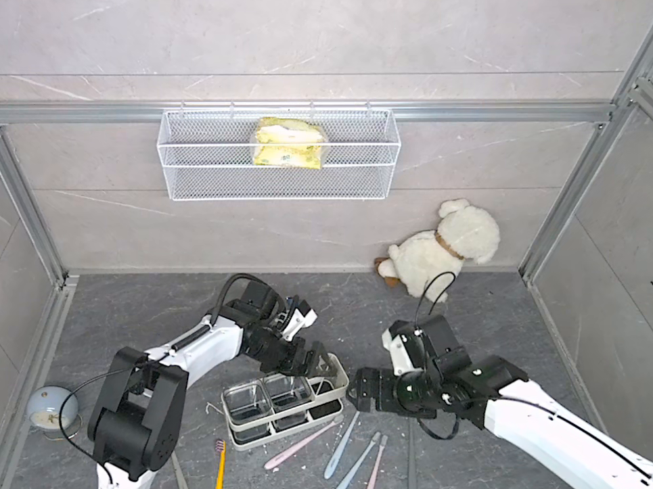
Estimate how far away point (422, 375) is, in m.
0.692
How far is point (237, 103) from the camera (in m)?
0.931
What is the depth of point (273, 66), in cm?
88.1
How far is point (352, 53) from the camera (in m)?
0.863
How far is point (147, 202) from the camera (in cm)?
111.4
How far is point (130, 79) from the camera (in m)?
0.906
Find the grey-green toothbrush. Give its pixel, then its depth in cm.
(181, 478), 89.4 cm
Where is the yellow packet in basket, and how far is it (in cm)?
(285, 142), 89.1 cm
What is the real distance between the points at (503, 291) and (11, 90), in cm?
114.3
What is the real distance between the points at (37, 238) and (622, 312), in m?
1.253
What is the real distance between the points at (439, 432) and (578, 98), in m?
0.689
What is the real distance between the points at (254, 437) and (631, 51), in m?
0.965
